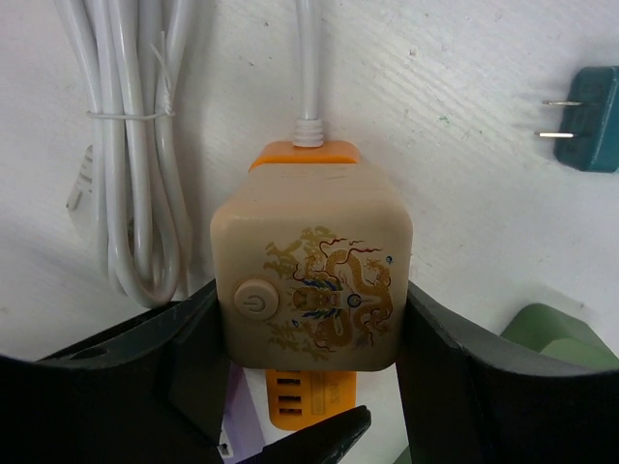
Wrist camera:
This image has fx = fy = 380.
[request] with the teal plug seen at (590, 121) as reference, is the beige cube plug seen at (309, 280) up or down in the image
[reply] Down.
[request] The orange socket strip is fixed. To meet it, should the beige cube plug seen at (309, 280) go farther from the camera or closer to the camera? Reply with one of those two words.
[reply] Farther.
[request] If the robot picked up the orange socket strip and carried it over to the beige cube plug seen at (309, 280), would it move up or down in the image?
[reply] Down.
